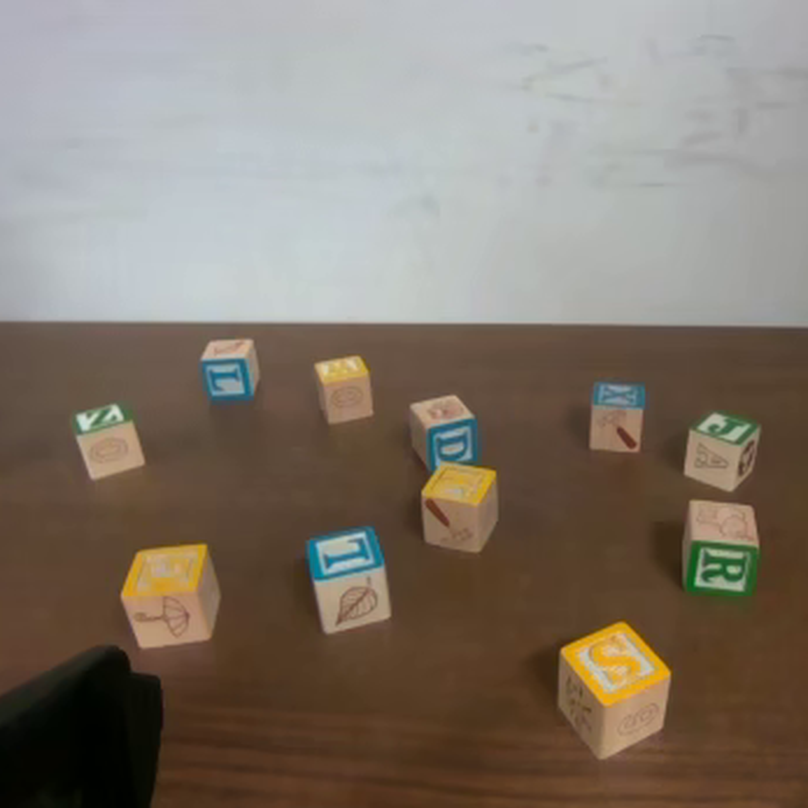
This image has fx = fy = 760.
To grab the W-sided cube located at (x=725, y=434), do I steer left or right?
A) left B) right

B)

Tell me how much farther the gripper must advance to line up with the W-sided cube located at (x=725, y=434).
A) 29.8 centimetres B) 16.9 centimetres

A)

